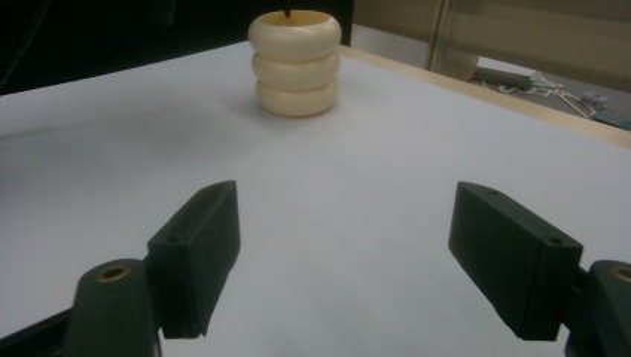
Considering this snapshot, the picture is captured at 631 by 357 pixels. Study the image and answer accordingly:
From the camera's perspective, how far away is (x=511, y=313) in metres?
0.077

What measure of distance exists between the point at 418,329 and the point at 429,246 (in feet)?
0.212

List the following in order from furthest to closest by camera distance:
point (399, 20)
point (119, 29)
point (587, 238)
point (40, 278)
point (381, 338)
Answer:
1. point (399, 20)
2. point (119, 29)
3. point (587, 238)
4. point (40, 278)
5. point (381, 338)

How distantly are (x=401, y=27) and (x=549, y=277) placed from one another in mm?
1949

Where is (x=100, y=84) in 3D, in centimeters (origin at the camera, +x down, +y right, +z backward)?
(-13.4, -30.6, -45.8)

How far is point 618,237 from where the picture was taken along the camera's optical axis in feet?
0.782

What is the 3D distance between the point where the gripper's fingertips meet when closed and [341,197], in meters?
0.163

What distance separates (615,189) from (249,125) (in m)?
0.354

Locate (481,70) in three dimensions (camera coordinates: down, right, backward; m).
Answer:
(-0.735, 1.137, -2.199)

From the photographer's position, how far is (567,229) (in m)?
0.244

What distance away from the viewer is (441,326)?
0.613 ft

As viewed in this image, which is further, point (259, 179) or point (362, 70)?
point (362, 70)

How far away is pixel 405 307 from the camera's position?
0.196 metres

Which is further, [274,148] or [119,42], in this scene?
[119,42]

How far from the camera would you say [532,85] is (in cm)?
209.4

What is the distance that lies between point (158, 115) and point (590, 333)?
0.417m

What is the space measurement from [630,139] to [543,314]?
1.492 feet

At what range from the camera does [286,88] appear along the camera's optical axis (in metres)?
0.356

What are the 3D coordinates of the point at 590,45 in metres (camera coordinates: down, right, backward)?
(-0.544, 1.125, -1.315)

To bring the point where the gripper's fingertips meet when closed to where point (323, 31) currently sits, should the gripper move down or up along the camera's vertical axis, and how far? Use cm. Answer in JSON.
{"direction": "up", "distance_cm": 15.7}

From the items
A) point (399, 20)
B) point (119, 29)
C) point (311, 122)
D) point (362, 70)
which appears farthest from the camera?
point (399, 20)

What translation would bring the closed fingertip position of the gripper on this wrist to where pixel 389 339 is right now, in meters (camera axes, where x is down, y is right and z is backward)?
(0.084, 0.033, -0.069)

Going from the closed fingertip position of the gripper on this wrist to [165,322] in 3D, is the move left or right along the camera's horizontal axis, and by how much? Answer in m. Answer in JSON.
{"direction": "left", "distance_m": 0.041}

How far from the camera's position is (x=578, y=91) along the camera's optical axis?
206.4cm

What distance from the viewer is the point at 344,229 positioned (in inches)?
9.66

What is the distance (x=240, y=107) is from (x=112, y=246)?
0.737 feet

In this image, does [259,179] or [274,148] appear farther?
[274,148]
